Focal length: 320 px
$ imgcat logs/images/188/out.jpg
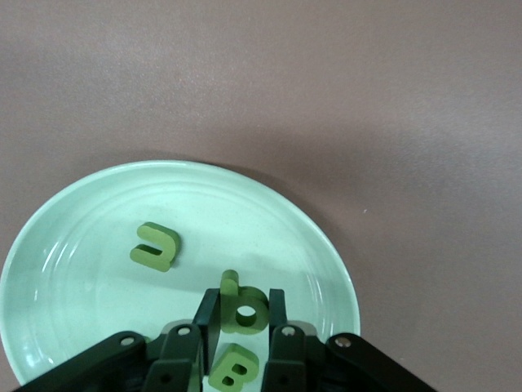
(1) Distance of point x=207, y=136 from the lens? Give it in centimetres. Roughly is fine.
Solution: 17 centimeters.
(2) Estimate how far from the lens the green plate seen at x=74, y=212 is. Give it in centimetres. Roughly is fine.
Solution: 17 centimeters.
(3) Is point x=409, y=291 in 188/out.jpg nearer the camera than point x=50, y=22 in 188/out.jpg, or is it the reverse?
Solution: Point x=50, y=22 in 188/out.jpg.
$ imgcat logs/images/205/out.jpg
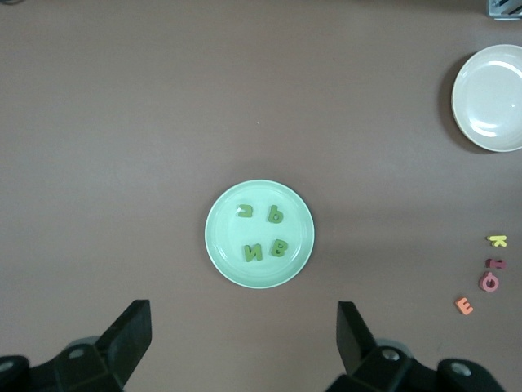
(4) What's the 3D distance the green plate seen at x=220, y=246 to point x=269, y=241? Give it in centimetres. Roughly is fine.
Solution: 9 centimeters.
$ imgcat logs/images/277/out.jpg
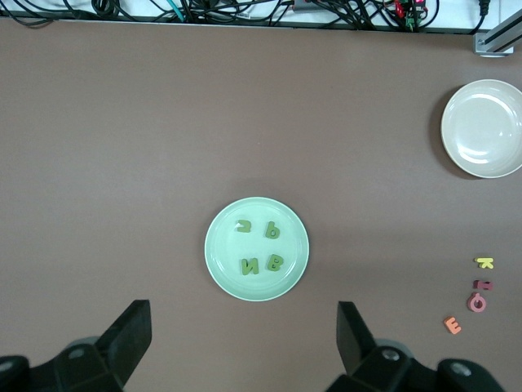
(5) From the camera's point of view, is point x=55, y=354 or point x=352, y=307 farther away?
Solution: Point x=55, y=354.
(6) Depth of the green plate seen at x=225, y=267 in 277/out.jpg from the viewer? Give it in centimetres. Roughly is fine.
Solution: 62 centimeters.
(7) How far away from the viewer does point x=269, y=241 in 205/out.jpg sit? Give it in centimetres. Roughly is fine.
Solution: 60 centimeters.
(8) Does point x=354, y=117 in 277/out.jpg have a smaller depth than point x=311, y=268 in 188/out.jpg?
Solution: Nope.
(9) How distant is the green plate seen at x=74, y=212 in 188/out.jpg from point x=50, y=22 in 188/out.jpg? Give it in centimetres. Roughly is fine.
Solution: 10 centimeters.
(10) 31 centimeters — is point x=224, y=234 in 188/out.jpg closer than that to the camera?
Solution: Yep.
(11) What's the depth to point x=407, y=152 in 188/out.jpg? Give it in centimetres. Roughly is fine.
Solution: 18 centimeters.
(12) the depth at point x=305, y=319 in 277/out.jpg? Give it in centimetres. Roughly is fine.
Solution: 63 centimeters.
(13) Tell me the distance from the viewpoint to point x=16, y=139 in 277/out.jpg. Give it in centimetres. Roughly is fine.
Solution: 61 centimeters.
